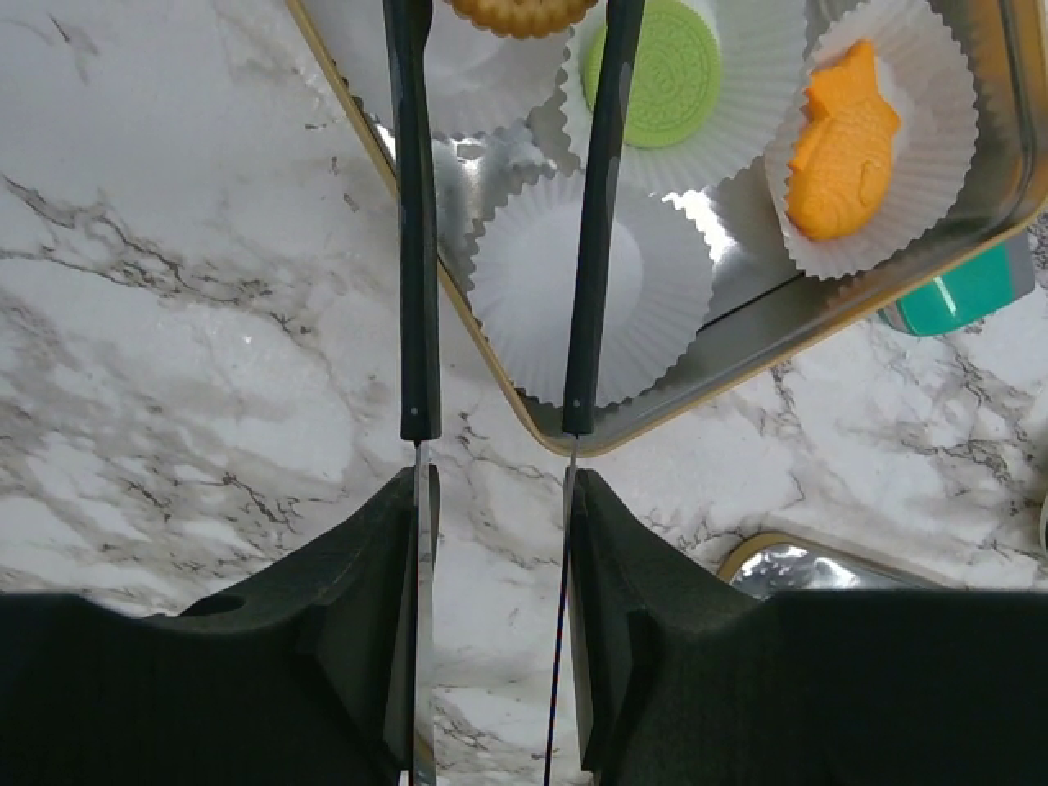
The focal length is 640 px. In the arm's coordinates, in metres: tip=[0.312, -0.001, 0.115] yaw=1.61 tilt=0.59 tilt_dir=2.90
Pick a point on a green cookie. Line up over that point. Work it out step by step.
Green cookie: at (675, 90)
Where the gripper would land: (463, 371)
Gap right in the image ~ 0.069 m
Gap up in the image ~ 0.095 m
Image right, in the arm's axes = (cos(yaw), sin(yaw)) = (cos(1.61), sin(1.61)) = (-0.039, 0.999)
Image up, in the arm's axes = (-sin(yaw), cos(yaw)) = (-0.999, -0.039)
Move = gap right * image right + gap up * image up = 0.069 * (-0.039, 0.999) + 0.095 * (-0.999, -0.039) = (-0.098, 0.065) m
Target = tip + move = (0.312, -0.001) + (-0.098, 0.065) = (0.214, 0.064) m
Length of the move = sqrt((-0.098)**2 + 0.065**2) = 0.118 m
Lined up already (within 0.02 m)? 0.118 >= 0.02, so no
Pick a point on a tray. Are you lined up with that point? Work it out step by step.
Tray: at (770, 311)
Where the gripper would land: (463, 371)
Gap right in the image ~ 0.113 m
Gap up in the image ~ 0.022 m
Image right, in the arm's axes = (cos(yaw), sin(yaw)) = (cos(1.61), sin(1.61)) = (-0.039, 0.999)
Image up, in the arm's axes = (-sin(yaw), cos(yaw)) = (-0.999, -0.039)
Move = gap right * image right + gap up * image up = 0.113 * (-0.039, 0.999) + 0.022 * (-0.999, -0.039) = (-0.026, 0.112) m
Target = tip + move = (0.312, -0.001) + (-0.026, 0.112) = (0.286, 0.111) m
Length of the move = sqrt((-0.026)**2 + 0.112**2) = 0.115 m
Lined up (within 0.02 m)? 0.115 >= 0.02, so no
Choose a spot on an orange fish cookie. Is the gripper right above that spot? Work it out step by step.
Orange fish cookie: at (842, 162)
Where the gripper would land: (463, 371)
Gap right in the image ~ 0.127 m
Gap up in the image ~ 0.074 m
Image right, in the arm's axes = (cos(yaw), sin(yaw)) = (cos(1.61), sin(1.61)) = (-0.039, 0.999)
Image up, in the arm's axes = (-sin(yaw), cos(yaw)) = (-0.999, -0.039)
Move = gap right * image right + gap up * image up = 0.127 * (-0.039, 0.999) + 0.074 * (-0.999, -0.039) = (-0.079, 0.124) m
Target = tip + move = (0.312, -0.001) + (-0.079, 0.124) = (0.233, 0.123) m
Length of the move = sqrt((-0.079)**2 + 0.124**2) = 0.147 m
Lined up (within 0.02 m)? 0.147 >= 0.02, so no
